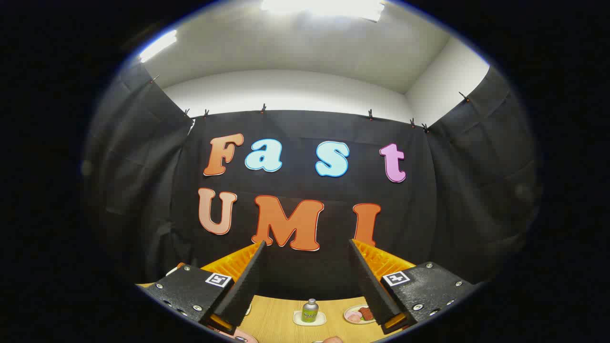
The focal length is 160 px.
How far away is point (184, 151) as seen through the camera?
0.884 metres

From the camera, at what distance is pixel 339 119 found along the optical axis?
3.247 feet

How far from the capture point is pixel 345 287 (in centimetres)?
63.7

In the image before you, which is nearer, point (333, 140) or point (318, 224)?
point (318, 224)

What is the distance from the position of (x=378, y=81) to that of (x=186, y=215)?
340.9cm

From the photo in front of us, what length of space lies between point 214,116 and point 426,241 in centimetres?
180.8

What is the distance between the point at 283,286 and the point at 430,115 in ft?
9.530

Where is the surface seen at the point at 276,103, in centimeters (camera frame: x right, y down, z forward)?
(-45.8, -120.9, 195.5)

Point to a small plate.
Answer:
(350,316)

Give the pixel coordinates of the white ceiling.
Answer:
(295, 47)

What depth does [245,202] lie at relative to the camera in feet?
2.569

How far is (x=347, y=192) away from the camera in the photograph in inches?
31.03

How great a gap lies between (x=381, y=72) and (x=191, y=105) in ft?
11.118

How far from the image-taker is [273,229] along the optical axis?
73.5cm

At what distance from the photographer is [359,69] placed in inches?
77.79

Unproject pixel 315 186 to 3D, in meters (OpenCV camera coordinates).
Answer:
(0.035, 0.054, 0.801)

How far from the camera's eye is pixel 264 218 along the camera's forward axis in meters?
0.751

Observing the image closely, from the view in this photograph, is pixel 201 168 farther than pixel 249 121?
No

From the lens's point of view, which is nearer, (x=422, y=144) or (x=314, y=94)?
(x=422, y=144)
